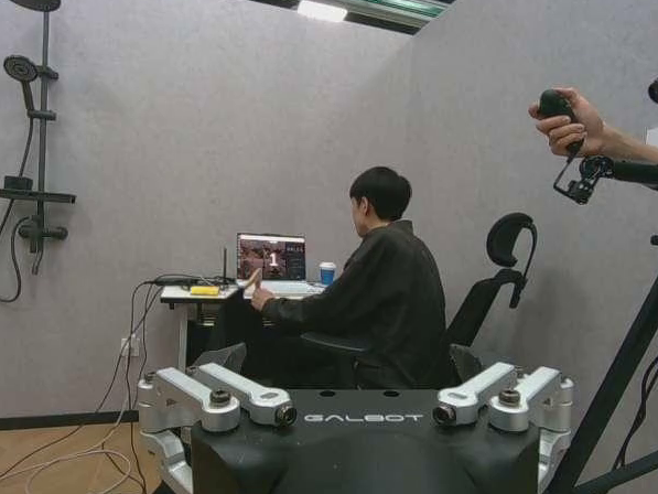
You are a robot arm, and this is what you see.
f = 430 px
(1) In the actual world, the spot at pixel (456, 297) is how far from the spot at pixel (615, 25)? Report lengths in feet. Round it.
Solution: around 4 ft
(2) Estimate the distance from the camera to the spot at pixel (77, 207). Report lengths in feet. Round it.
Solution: around 7 ft
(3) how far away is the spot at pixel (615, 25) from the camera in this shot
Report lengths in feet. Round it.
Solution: around 4 ft
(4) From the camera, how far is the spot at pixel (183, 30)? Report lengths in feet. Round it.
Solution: around 7 ft
